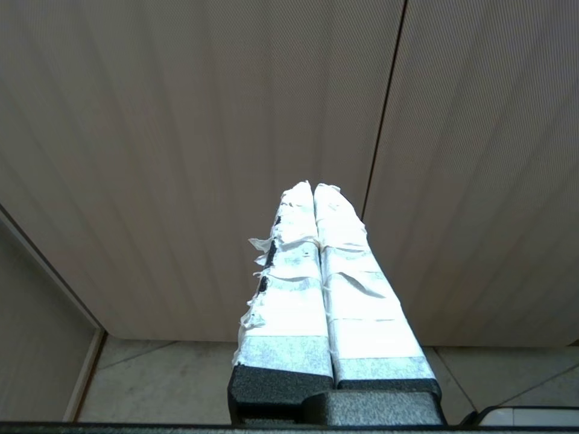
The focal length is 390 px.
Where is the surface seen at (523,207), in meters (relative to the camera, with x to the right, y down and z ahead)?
(0.253, -0.010, 0.431)

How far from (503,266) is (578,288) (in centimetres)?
13.8

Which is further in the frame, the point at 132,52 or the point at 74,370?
the point at 74,370

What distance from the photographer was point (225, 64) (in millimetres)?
308

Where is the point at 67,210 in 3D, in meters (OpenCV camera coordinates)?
(-0.257, -0.007, 0.450)

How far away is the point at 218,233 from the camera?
47.5 centimetres

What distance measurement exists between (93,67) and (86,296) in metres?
0.419

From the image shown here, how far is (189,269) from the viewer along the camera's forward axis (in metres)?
0.536

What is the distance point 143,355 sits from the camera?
753 mm

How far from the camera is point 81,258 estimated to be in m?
0.525

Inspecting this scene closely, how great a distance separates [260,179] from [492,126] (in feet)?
0.717

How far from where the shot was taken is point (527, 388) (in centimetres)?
71.9

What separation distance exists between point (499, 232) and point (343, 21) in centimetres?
31.8

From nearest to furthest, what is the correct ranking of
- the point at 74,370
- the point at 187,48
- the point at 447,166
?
the point at 187,48 → the point at 447,166 → the point at 74,370

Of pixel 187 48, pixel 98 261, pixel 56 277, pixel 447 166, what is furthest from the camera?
pixel 56 277

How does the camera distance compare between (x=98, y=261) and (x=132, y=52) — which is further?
(x=98, y=261)

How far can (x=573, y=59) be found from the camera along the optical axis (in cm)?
30.3

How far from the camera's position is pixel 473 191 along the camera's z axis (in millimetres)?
414

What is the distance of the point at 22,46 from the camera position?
30.1 cm

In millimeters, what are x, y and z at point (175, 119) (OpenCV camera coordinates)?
(-102, -87, 349)

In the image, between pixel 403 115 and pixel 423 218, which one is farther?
pixel 423 218

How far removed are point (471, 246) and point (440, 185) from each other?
0.124m

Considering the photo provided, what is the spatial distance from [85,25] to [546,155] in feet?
1.345
